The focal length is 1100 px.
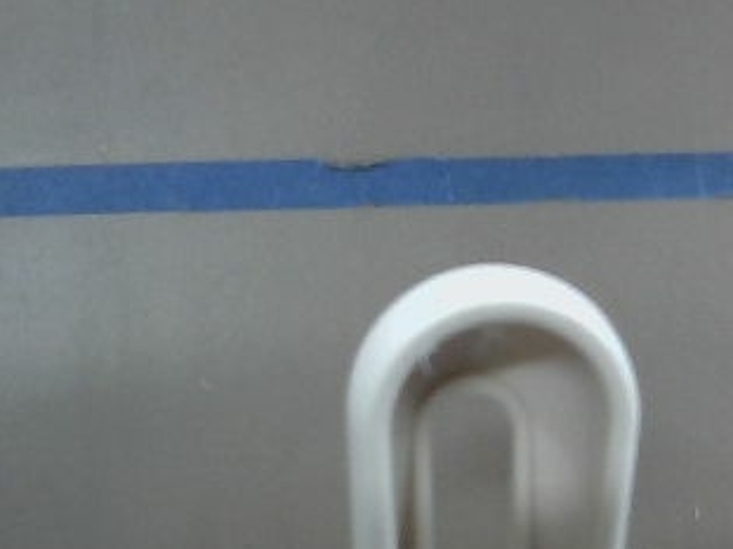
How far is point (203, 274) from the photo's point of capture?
22.5 cm

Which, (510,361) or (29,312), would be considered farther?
(29,312)

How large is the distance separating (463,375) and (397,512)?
0.71 inches

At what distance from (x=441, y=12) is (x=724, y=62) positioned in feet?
0.20

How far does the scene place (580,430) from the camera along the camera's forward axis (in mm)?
130

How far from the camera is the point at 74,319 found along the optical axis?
8.76 inches

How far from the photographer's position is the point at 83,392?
0.22 metres

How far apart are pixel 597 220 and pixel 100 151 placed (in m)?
0.10

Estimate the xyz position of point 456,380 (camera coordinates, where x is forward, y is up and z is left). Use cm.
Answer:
(13.1, -1.3, -1.1)

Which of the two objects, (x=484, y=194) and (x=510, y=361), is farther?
(x=484, y=194)

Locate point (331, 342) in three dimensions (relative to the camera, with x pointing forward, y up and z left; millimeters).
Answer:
(226, -14, 7)

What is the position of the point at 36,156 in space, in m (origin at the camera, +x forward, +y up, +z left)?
(0.226, 0.023, 0.066)

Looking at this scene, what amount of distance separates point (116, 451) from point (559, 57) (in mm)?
123

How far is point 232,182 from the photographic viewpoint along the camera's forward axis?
22.8 centimetres

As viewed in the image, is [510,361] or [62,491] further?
[62,491]

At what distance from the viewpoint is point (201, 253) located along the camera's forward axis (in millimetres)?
226

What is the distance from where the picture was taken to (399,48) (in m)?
0.23

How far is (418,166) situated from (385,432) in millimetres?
118

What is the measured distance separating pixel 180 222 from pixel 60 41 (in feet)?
0.14

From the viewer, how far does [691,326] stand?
0.23m

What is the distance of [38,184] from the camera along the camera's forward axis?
0.739 feet
